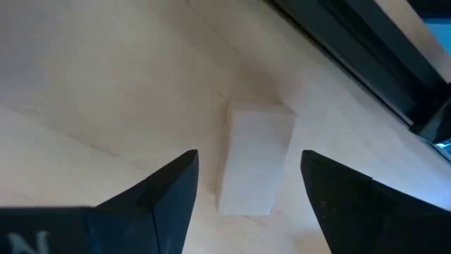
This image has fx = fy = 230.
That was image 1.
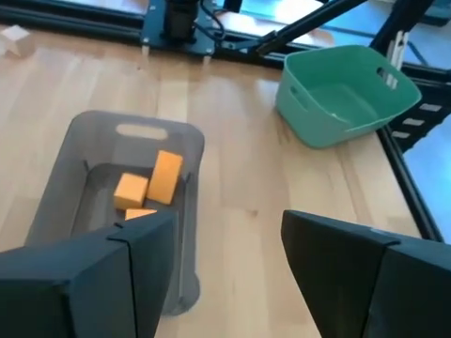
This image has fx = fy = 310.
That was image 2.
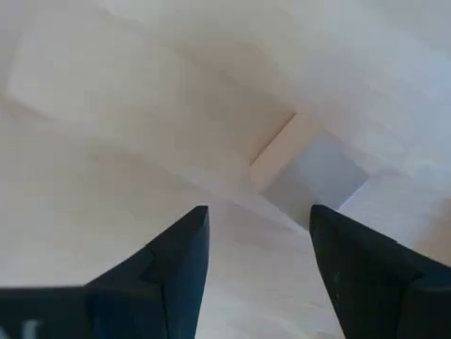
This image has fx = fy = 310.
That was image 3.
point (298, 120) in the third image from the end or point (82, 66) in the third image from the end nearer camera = point (82, 66) in the third image from the end
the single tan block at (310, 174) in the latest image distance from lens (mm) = 114
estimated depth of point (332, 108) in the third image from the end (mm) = 119
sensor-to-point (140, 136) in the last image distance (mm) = 124
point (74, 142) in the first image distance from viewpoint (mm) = 111
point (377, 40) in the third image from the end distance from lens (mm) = 93
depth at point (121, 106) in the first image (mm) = 106
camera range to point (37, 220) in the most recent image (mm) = 137
